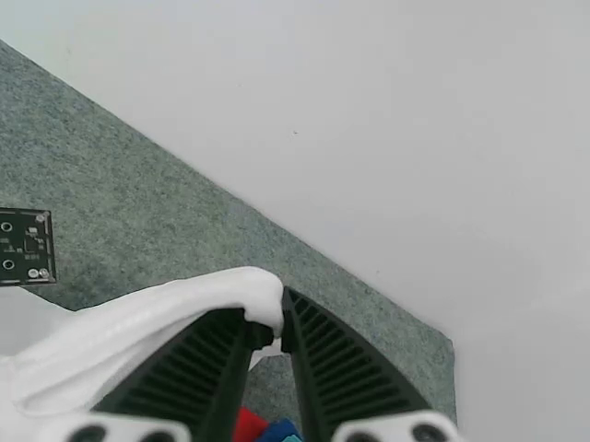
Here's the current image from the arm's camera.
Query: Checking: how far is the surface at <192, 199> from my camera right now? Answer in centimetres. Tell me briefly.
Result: Approximately 49.3 cm.
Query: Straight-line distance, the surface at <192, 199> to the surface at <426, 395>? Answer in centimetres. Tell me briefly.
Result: They're about 41.0 cm apart.
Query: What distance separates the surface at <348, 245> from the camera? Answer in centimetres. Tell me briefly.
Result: Looks like 57.8 cm.
